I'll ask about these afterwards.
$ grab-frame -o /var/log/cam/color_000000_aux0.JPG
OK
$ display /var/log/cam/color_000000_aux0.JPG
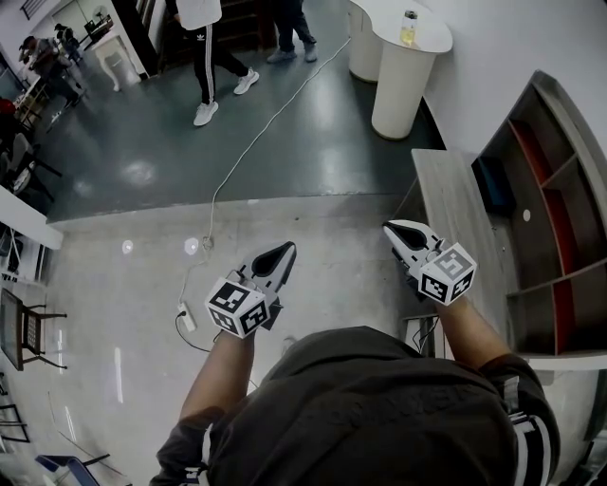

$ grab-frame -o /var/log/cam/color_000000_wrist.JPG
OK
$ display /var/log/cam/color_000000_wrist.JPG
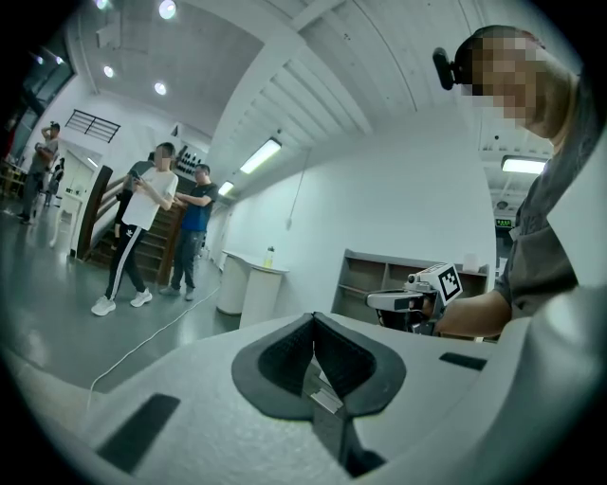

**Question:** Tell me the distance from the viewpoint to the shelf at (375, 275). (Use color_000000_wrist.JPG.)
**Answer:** ~0.95 m

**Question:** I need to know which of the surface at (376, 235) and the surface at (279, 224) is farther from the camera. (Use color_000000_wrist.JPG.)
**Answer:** the surface at (279, 224)

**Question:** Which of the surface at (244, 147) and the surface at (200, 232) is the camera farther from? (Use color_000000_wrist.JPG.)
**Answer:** the surface at (244, 147)

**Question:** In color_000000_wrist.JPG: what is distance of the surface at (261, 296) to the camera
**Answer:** ~1.18 m

